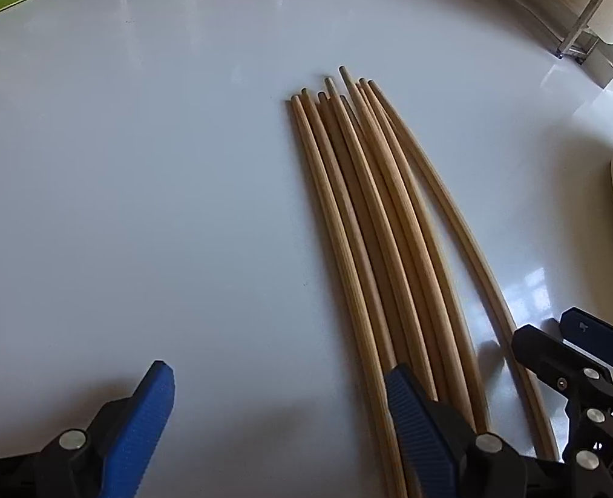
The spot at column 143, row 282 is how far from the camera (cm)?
I'd say 13.8 centimeters.
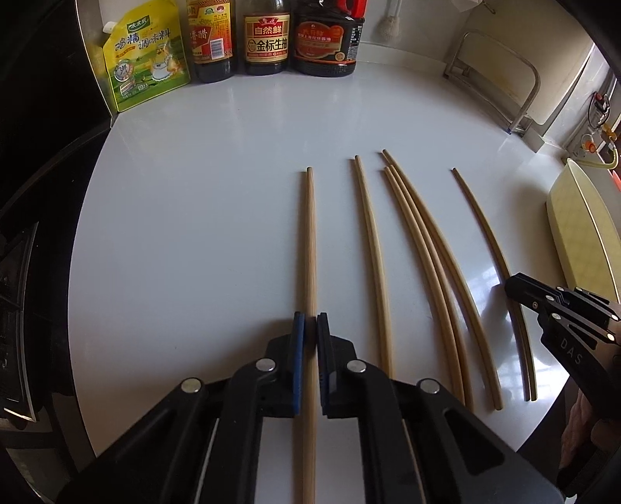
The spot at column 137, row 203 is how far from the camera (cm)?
I'd say 15.5 centimeters.
